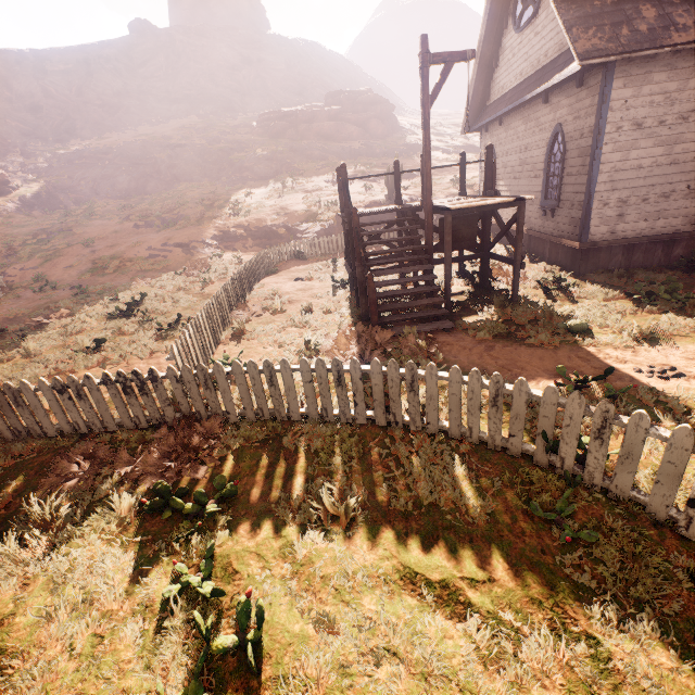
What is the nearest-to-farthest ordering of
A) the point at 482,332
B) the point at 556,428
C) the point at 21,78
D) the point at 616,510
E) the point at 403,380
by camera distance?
the point at 616,510
the point at 556,428
the point at 403,380
the point at 482,332
the point at 21,78

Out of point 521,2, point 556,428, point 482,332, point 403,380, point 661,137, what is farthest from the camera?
point 521,2

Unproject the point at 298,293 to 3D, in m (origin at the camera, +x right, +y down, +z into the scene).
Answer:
(-1.70, -1.85, 11.93)

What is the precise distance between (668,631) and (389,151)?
44.9m

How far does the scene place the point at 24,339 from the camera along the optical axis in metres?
11.1

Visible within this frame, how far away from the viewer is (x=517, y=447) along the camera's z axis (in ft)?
12.9

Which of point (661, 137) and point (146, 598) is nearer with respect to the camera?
point (146, 598)

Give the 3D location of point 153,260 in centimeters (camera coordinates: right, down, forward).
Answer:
(-1198, -540, 2148)

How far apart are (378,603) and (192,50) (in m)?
76.2

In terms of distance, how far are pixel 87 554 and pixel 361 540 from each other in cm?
274

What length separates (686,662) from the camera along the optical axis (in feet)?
7.30

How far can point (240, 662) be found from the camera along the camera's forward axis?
8.26 ft

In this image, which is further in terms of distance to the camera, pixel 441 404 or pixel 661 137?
pixel 661 137

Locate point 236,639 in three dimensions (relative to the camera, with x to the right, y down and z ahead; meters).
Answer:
(-0.82, 2.14, 2.55)

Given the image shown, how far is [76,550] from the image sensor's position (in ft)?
11.5

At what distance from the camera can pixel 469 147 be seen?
3916 cm

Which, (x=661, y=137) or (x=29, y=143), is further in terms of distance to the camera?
(x=29, y=143)

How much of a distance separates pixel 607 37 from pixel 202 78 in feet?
214

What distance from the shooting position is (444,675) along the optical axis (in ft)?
7.59

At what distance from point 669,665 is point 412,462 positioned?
243 cm

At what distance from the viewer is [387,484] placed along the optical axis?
3.85m

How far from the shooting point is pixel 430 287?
7.78 meters

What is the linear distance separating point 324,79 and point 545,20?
210 feet
